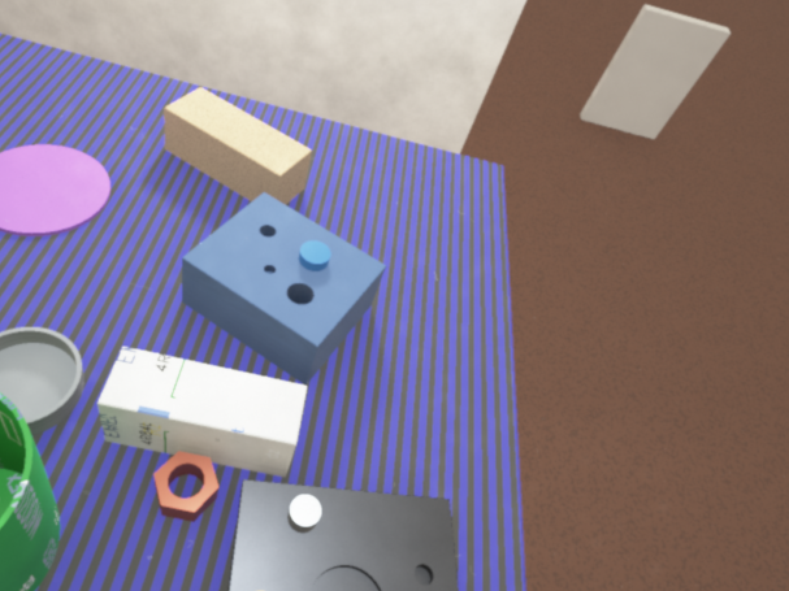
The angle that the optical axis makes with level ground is 48 deg.
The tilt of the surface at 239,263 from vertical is 90 deg.
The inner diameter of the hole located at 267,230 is 12 mm.
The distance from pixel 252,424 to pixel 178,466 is 53 mm.
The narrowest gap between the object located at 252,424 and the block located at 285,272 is 29 mm.
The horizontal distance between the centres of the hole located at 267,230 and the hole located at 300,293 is 60 mm.
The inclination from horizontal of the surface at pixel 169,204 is 0 deg.
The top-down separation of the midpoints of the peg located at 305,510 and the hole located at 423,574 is 74 mm.
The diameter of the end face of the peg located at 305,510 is 17 mm.
